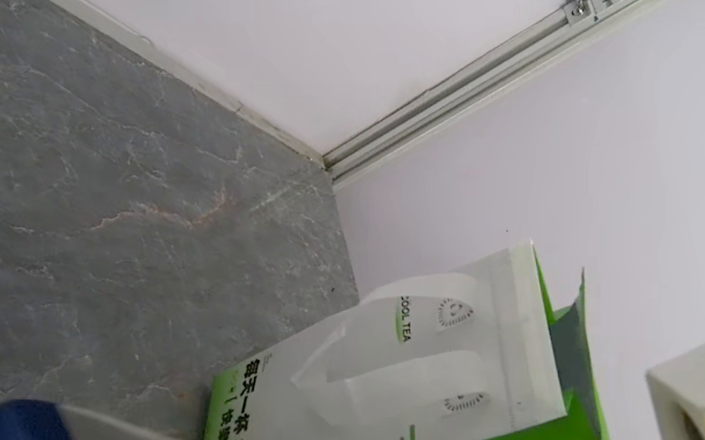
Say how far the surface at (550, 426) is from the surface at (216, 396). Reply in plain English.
About 10 inches apart.
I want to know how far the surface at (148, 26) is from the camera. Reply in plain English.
25 inches from the camera.
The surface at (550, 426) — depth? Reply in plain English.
Somewhere near 13 inches.
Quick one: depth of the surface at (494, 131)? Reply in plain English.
Looks like 30 inches.
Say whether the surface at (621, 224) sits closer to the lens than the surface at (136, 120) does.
No
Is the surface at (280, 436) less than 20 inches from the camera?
Yes
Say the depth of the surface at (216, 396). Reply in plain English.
I'd say 18 inches.
